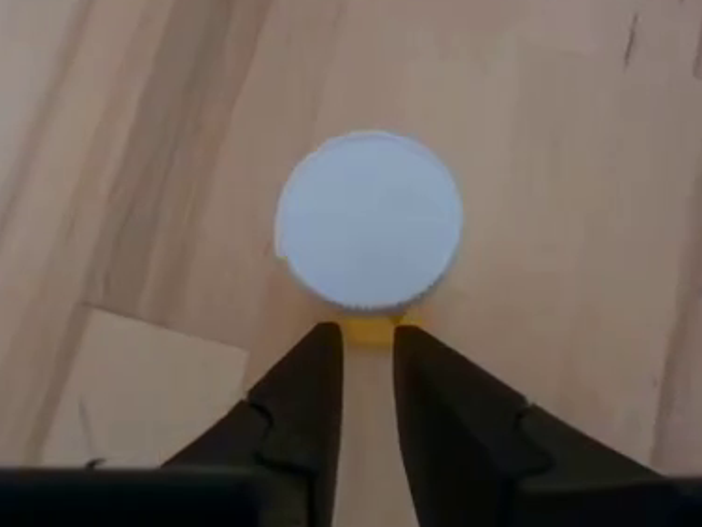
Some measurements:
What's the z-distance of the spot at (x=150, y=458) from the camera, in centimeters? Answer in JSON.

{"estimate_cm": 15}

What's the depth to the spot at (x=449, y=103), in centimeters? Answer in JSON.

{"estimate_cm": 16}

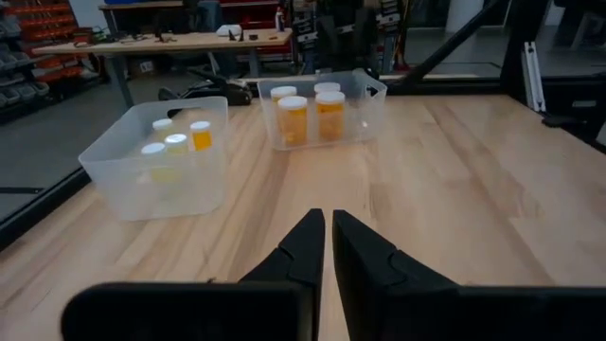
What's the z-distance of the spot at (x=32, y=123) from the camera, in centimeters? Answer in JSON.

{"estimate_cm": 310}

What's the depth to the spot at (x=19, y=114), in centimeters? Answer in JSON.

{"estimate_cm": 318}

